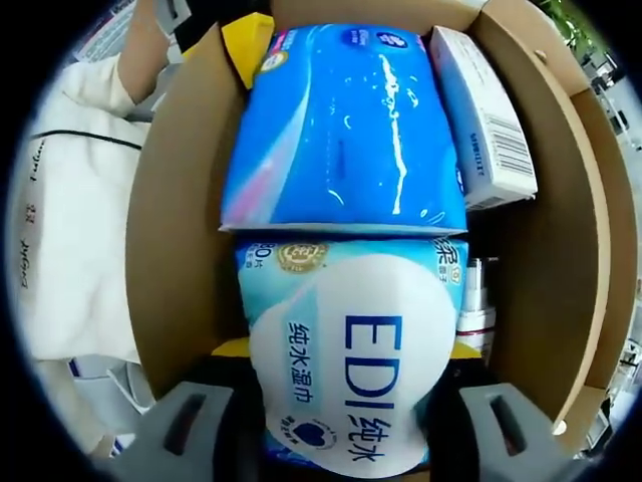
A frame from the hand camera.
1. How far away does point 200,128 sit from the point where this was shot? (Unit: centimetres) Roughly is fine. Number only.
7
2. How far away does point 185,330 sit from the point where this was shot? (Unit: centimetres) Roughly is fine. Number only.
6
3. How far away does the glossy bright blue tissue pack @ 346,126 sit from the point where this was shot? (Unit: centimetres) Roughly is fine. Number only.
7
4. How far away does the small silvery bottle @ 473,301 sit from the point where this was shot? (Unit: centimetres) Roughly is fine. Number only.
9
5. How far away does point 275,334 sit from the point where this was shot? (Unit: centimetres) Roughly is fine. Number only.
7
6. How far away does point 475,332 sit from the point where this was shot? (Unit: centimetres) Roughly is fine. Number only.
9
